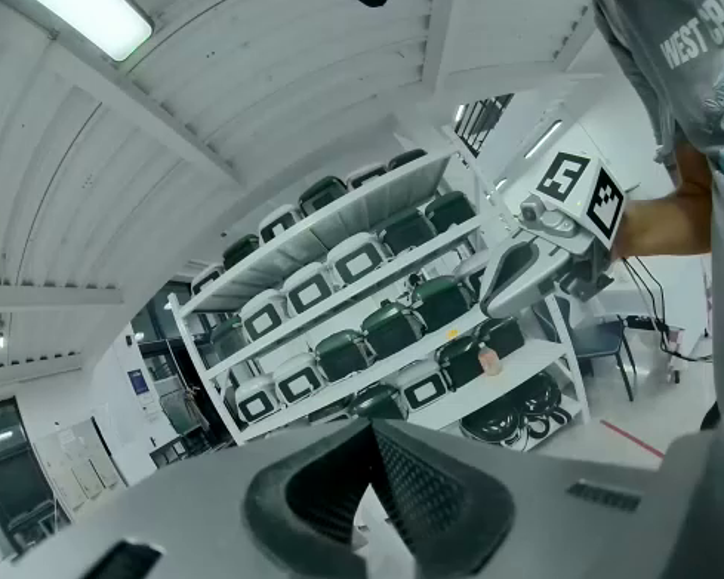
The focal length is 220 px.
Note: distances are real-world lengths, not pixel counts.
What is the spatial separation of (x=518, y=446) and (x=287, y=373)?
4.670ft

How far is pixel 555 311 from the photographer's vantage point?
97.5cm

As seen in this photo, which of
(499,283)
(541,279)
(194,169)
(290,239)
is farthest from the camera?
(194,169)

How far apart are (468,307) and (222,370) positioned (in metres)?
1.428

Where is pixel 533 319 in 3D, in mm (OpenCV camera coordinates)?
(1175, 179, 1287)

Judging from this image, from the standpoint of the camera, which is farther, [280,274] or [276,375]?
[280,274]

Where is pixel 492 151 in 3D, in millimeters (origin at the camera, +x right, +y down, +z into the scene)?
(2850, -3156, 4219)

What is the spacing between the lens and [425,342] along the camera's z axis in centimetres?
105.1

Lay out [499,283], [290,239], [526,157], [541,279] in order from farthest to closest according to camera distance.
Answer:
[526,157] > [290,239] > [499,283] > [541,279]

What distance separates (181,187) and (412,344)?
2.179m

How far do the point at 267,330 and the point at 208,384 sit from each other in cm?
50.2

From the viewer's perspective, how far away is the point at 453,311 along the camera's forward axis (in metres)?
1.152

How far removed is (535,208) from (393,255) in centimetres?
99.7

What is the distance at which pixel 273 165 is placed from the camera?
1687 millimetres

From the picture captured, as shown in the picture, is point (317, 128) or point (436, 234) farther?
point (317, 128)

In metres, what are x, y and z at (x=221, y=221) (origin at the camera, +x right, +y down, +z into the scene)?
(-1.270, -0.639, 1.837)

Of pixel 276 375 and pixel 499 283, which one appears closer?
pixel 499 283

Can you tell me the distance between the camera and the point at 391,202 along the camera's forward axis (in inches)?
55.73

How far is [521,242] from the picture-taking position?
0.226 m

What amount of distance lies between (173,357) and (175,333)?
2.464 feet

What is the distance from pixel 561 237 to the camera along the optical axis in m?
0.180

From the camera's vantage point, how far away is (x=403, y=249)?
1176 millimetres

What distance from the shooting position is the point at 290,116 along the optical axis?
1.534 m
